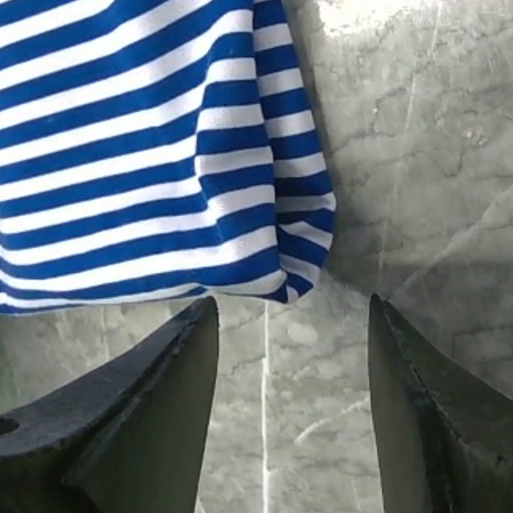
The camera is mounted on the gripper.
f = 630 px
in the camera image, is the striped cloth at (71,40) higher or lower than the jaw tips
higher
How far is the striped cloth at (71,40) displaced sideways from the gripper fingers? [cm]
left: 5.4cm
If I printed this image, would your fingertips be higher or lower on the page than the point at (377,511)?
higher
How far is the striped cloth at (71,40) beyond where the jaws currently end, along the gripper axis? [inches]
around 2.0in
